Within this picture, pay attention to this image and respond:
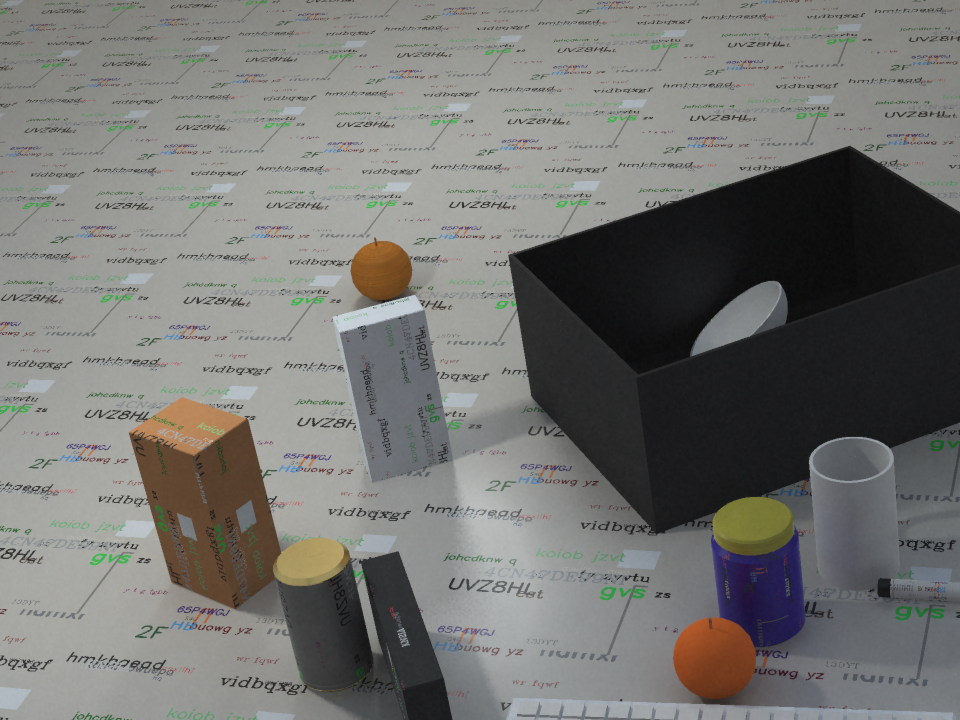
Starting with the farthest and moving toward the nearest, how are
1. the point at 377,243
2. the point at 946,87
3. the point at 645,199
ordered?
the point at 946,87 → the point at 645,199 → the point at 377,243

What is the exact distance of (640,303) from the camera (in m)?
2.05

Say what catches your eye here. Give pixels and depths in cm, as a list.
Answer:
- box [393,387]: 191.2 cm
- can [323,614]: 163.0 cm

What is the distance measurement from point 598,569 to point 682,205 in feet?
1.46

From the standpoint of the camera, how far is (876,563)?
5.487 feet

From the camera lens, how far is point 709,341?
206.8cm

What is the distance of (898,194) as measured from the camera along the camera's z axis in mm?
1997

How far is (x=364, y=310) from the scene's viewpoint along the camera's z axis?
1.90 meters

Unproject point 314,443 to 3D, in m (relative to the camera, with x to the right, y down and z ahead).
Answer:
(-0.174, 0.088, 2.040)

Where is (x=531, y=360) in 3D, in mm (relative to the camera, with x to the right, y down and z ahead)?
(53, 1, 2011)

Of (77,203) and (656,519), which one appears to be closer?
(656,519)

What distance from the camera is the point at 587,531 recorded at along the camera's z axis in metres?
1.82

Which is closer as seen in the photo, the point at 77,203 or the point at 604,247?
the point at 604,247

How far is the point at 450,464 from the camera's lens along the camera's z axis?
6.440 feet

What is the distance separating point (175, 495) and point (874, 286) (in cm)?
81.2

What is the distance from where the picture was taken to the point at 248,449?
1769mm

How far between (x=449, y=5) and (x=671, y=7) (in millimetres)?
387

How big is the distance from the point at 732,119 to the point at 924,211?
0.68 meters
